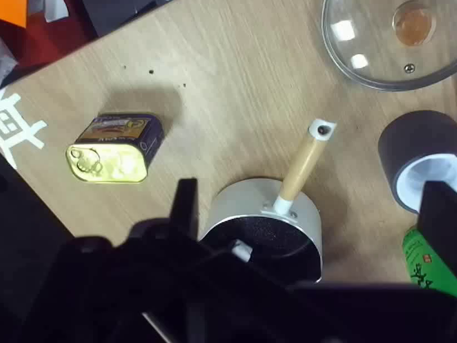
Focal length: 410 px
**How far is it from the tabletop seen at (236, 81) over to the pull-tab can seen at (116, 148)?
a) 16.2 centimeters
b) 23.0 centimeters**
a)

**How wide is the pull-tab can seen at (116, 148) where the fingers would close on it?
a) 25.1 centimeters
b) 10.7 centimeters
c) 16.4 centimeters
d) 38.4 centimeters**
b)

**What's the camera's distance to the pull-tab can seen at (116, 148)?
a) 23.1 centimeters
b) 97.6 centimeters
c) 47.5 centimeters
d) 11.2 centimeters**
c)

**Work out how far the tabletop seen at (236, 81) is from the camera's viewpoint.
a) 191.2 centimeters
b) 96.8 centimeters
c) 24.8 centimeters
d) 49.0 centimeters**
d)

